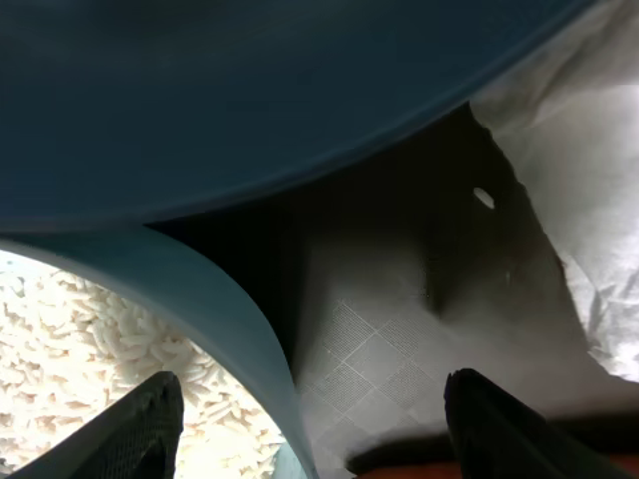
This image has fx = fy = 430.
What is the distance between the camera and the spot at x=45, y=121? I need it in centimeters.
Around 6.8 centimetres
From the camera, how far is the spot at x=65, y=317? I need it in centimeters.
Around 10.5 centimetres
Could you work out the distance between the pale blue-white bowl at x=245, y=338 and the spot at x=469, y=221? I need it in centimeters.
Around 6.0 centimetres
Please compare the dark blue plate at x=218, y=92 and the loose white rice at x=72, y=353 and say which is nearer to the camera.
The dark blue plate
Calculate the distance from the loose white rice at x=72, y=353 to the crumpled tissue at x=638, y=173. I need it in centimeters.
Around 12.8 centimetres
